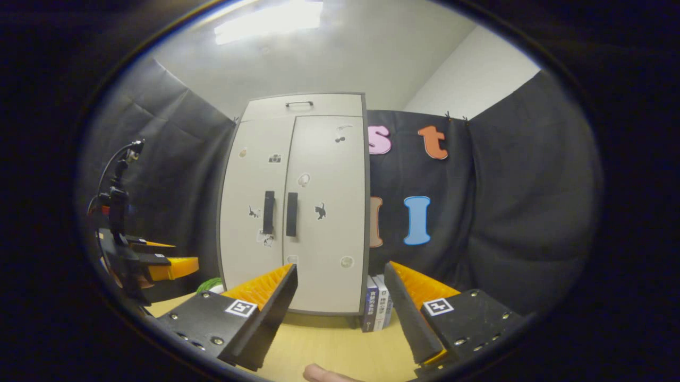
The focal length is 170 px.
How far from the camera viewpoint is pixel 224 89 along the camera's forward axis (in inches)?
56.94

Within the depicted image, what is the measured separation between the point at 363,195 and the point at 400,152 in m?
0.626

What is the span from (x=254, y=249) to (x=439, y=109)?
210.5 cm

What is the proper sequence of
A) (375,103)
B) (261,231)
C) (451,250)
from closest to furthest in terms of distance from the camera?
(261,231), (451,250), (375,103)

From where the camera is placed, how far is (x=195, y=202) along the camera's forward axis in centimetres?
67.2

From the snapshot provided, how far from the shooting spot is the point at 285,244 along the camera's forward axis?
487mm

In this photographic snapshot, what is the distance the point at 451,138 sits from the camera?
968 mm

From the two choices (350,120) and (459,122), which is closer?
(350,120)

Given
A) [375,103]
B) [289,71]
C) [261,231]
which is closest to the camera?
[261,231]

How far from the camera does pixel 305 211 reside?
50.8 centimetres

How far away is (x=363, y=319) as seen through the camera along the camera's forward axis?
46.7 centimetres

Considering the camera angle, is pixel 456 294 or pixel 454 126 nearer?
pixel 456 294

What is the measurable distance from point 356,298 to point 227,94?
2781 millimetres

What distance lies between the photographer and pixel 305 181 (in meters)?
0.525

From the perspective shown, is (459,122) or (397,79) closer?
(459,122)

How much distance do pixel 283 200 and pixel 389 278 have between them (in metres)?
0.441

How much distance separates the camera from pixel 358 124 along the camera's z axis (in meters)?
0.578

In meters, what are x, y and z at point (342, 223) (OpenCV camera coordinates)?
(0.004, 0.098, 0.508)

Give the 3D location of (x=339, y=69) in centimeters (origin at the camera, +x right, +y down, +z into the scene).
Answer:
(-1.6, -174.2, 153.3)

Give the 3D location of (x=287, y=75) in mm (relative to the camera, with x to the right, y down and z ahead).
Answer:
(-659, -1674, 1527)

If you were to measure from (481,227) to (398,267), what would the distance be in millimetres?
1067

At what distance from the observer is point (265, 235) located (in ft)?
1.596

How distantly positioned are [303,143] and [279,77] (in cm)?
187.5
